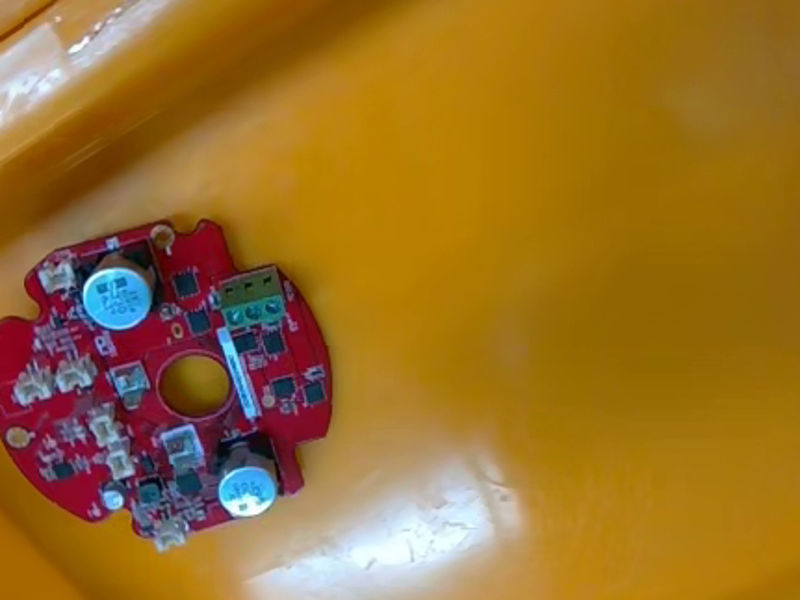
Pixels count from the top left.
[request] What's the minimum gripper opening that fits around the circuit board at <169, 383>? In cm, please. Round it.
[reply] 9 centimetres
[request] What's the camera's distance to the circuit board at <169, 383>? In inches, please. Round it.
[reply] 8 inches
